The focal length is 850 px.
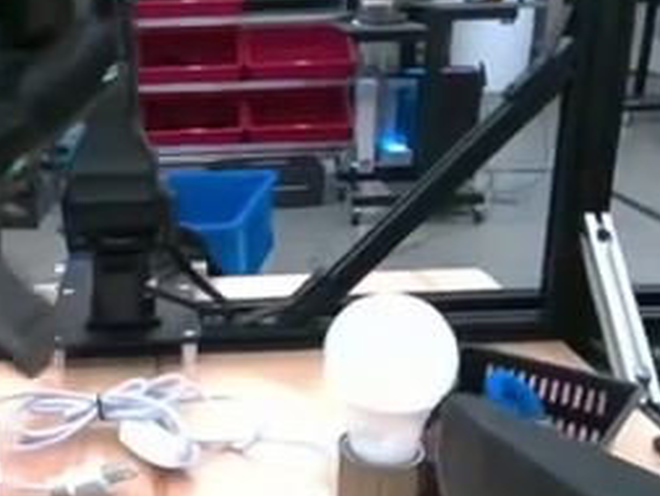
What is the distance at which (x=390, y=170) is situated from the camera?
417.9cm

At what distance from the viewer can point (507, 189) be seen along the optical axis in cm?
402.1

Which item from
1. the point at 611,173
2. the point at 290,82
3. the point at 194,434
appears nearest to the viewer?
the point at 194,434

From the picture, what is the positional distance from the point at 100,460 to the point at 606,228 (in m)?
0.42

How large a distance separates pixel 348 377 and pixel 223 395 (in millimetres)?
256

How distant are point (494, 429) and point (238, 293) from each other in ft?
2.32

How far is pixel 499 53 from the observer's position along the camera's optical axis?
4.44 m

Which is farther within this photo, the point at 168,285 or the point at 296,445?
the point at 168,285

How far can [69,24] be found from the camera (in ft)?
1.06

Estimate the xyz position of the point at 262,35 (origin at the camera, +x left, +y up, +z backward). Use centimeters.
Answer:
(35.9, 106.9, -433.5)

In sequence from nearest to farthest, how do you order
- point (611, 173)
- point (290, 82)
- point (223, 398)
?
point (223, 398) < point (611, 173) < point (290, 82)

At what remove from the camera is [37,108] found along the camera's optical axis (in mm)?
324

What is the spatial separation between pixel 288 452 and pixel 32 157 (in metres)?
0.29

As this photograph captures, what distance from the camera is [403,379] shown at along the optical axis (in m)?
0.38

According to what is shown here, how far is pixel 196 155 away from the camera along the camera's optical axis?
4.38 m

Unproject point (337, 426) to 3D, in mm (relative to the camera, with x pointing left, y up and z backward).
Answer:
(-3, -121, -583)

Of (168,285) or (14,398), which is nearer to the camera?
(14,398)

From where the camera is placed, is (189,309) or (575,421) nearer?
(575,421)

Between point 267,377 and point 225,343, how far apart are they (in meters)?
0.06

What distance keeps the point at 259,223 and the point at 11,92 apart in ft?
5.78

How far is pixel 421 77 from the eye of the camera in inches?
159.78

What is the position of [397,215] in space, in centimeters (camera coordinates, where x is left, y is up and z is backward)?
(-4.9, 2.5, -69.3)

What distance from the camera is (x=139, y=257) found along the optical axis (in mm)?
662
